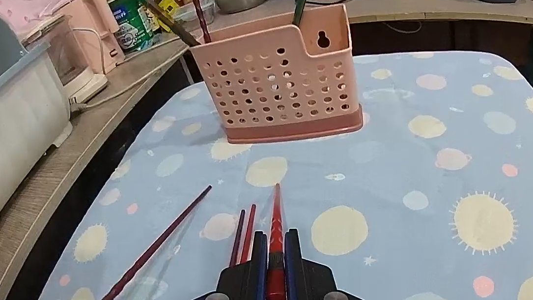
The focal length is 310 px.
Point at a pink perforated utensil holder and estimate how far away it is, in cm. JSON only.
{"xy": [279, 80], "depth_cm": 34.1}
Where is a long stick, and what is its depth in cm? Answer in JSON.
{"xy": [148, 254], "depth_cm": 31.1}
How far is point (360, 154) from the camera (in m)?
0.338
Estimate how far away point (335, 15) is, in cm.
33.1
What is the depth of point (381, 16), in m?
0.600
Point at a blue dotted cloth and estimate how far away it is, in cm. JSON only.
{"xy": [462, 209], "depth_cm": 24.6}
